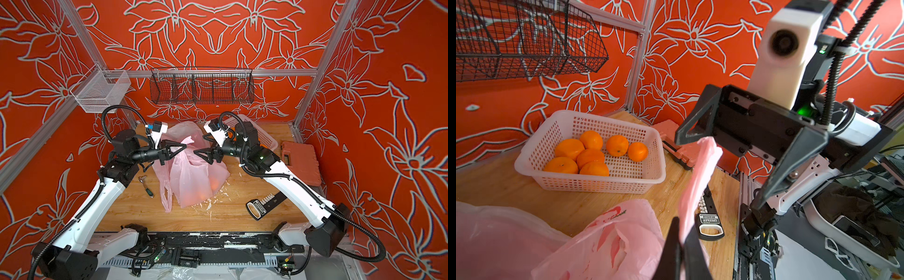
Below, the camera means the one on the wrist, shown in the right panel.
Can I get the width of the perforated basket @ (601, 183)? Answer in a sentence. Width-wise, the perforated basket @ (601, 183) comes in at 25 cm.
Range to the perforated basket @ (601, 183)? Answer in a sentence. The range from the camera to the perforated basket @ (601, 183) is 43 cm.
